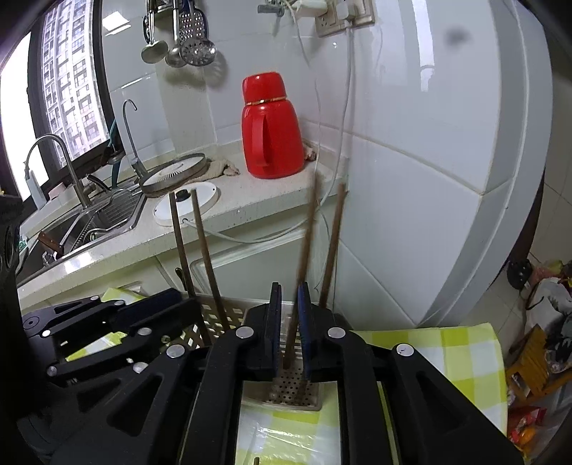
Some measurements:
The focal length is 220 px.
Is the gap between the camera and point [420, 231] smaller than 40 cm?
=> yep
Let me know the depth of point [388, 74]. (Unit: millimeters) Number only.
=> 237
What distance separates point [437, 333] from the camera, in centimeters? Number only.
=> 25.3
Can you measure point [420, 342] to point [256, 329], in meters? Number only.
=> 0.290
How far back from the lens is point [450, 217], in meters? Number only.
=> 0.241
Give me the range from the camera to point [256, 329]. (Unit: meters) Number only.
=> 0.083
